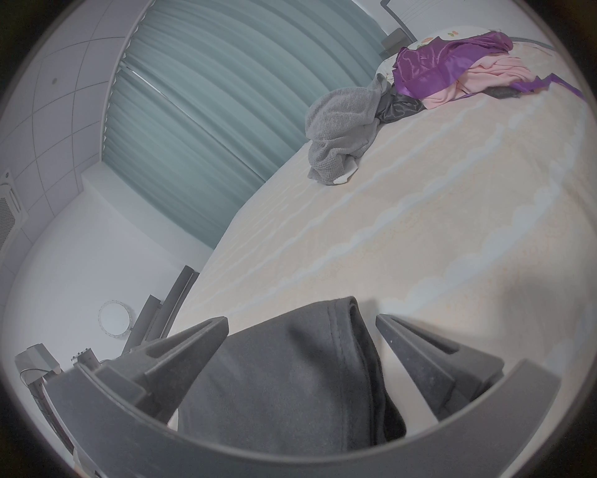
Say whether point x=266, y=148 is located less than 1800 millimetres from the camera that shot this. Write 1 for yes and 0 for no.
Answer:
1
camera to point x=265, y=180 distance pls
(Unit: millimetres)
Answer:
about 1556 millimetres
Camera-to-point x=320, y=133 range in millimetres?
Answer:
about 243 millimetres
Which is farther from the spot the photo was taken from, point x=398, y=258 or point x=275, y=194?
Answer:
point x=275, y=194
Point x=348, y=347 — depth in millimetres?
Answer:
about 82 millimetres
Depth estimate for point x=418, y=313, please. (Unit: millimetres)
Answer:
about 76 millimetres
